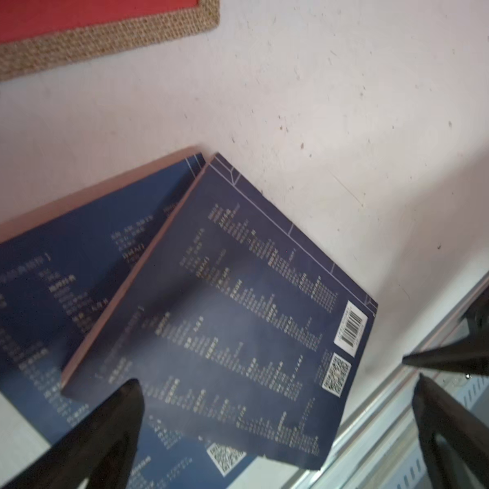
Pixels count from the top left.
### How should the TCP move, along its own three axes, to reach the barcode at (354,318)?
right 65 millimetres, then down 68 millimetres, then forward 112 millimetres

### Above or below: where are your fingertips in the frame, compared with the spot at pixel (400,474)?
above

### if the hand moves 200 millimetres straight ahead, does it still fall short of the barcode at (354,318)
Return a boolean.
false

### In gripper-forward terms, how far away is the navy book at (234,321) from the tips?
67 millimetres

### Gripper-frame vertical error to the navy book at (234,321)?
down 30 millimetres

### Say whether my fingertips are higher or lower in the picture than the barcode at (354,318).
lower

